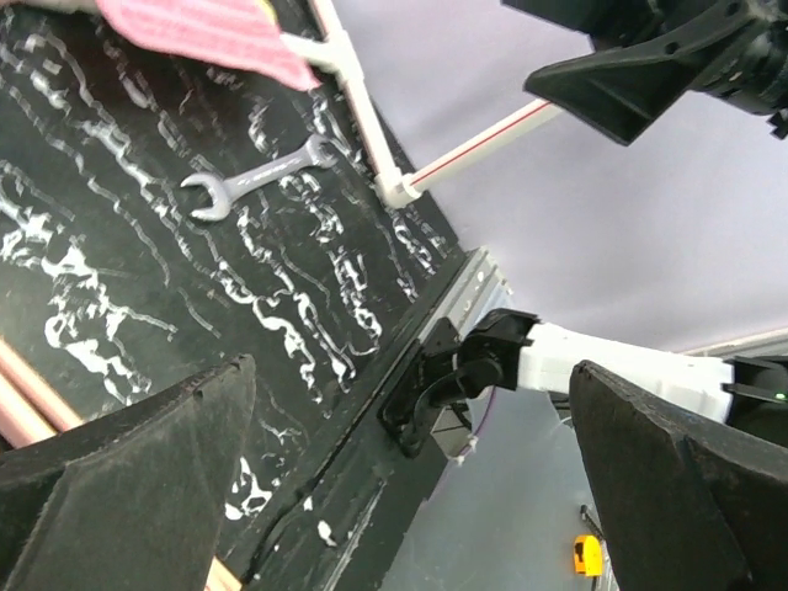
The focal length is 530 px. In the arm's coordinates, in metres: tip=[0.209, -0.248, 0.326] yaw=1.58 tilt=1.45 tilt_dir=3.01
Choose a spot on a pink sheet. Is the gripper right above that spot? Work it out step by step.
Pink sheet: at (218, 31)
Going straight down, the gripper lands at: (31, 488)
Error right in the image ~ -0.005 m, ignoring height (the point only appears right of the landing spot because of the viewpoint)
Error up in the image ~ 0.356 m
Image right, in the arm's axes = (cos(yaw), sin(yaw)) = (cos(1.58), sin(1.58)) = (-0.009, 1.000)
Image up, in the arm's axes = (-sin(yaw), cos(yaw)) = (-1.000, -0.009)
Move = error right * image right + error up * image up = -0.005 * (-0.009, 1.000) + 0.356 * (-1.000, -0.009) = (-0.356, -0.008) m
New position = tip + move = (0.209, -0.248) + (-0.356, -0.008) = (-0.147, -0.256) m
Distance to move = sqrt((-0.356)**2 + (-0.008)**2) = 0.356 m
Lined up (within 0.02 m)? 0.356 >= 0.02, so no
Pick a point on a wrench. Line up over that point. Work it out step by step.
Wrench: at (225, 190)
Going straight down, the gripper lands at: (31, 488)
Error right in the image ~ 0.071 m
Error up in the image ~ 0.278 m
Image right, in the arm's axes = (cos(yaw), sin(yaw)) = (cos(1.58), sin(1.58)) = (-0.009, 1.000)
Image up, in the arm's axes = (-sin(yaw), cos(yaw)) = (-1.000, -0.009)
Move = error right * image right + error up * image up = 0.071 * (-0.009, 1.000) + 0.278 * (-1.000, -0.009) = (-0.279, 0.068) m
New position = tip + move = (0.209, -0.248) + (-0.279, 0.068) = (-0.070, -0.180) m
Distance to move = sqrt((-0.279)**2 + 0.068**2) = 0.287 m
Lined up before moving (within 0.02 m)? 0.287 >= 0.02, so no
